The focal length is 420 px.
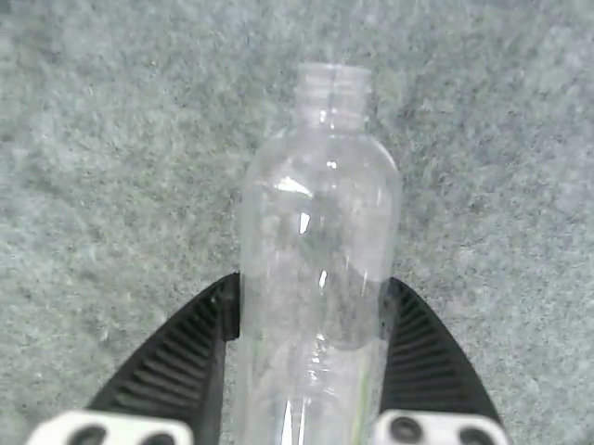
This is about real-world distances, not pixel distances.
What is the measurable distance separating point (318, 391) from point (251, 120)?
0.350 feet

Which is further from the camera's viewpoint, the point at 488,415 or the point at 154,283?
the point at 154,283

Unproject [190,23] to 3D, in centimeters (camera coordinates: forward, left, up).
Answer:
(15.1, 4.1, 7.2)

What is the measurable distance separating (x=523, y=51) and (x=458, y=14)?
3.2cm

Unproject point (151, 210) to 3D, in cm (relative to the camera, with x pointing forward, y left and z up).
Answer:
(16.6, 6.1, 0.5)

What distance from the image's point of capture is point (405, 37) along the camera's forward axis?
0.527ft

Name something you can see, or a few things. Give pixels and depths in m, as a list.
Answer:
- uncapped bottle [320, 233]: 0.150 m

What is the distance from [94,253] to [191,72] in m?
0.081

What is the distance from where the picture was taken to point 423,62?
0.164 metres

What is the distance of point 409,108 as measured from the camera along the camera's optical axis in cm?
16.8

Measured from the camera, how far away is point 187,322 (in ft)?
0.355

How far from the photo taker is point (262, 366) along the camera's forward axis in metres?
0.157

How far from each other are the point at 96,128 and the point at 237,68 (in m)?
0.057

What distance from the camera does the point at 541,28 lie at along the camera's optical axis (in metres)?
0.166

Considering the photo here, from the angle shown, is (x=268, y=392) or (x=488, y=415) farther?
(x=268, y=392)

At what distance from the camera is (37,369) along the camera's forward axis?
0.177m

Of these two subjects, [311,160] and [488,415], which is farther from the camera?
[311,160]

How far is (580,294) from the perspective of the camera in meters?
0.201
